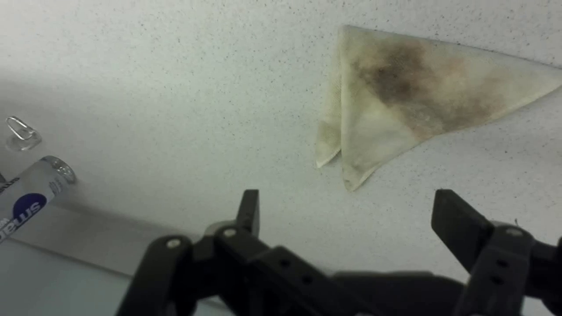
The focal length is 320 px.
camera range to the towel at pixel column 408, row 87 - 33.5 centimeters
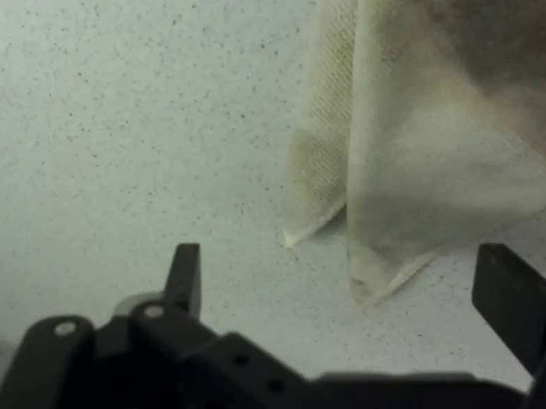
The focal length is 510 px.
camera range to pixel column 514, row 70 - 19.8 centimeters
